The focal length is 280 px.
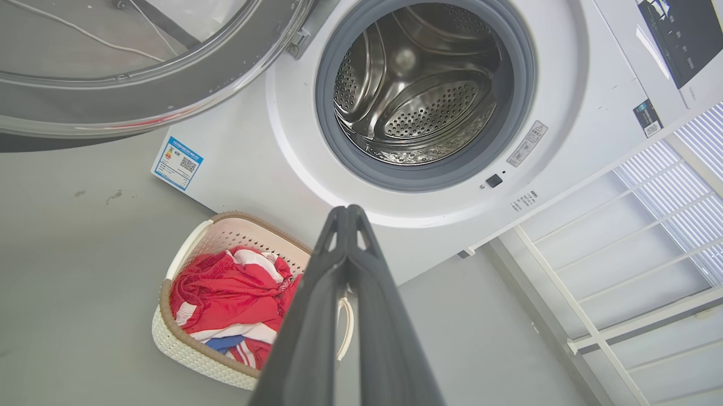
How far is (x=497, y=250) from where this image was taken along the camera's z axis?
1.834 m

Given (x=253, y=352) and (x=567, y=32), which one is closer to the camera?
(x=567, y=32)

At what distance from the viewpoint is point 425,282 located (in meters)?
1.055

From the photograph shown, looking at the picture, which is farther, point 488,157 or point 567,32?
point 488,157

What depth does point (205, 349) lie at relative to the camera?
0.347m

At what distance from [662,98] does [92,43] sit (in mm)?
701

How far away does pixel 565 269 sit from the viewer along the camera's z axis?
168.4cm

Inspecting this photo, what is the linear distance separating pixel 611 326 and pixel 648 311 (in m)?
0.200

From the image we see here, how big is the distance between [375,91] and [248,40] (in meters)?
0.578

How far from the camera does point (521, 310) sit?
1.515 metres

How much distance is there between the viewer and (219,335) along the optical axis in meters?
0.414

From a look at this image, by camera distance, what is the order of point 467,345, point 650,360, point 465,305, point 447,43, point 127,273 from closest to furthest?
point 127,273 → point 447,43 → point 467,345 → point 465,305 → point 650,360

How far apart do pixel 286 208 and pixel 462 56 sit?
58.6 centimetres

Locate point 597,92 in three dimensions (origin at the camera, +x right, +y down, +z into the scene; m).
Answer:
(0.350, -0.152, 0.391)

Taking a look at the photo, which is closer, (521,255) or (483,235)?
(483,235)

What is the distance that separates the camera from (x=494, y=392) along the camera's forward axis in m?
0.934

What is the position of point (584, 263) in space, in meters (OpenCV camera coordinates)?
(1.355, 0.410, 1.619)

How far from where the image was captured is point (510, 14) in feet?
1.182

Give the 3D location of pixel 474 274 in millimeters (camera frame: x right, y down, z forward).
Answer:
(584, 404, 1401)

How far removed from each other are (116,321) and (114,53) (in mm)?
401

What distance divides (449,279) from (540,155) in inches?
33.61

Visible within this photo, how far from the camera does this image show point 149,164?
59.5 centimetres

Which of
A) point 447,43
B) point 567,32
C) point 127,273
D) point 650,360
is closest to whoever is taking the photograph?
point 567,32
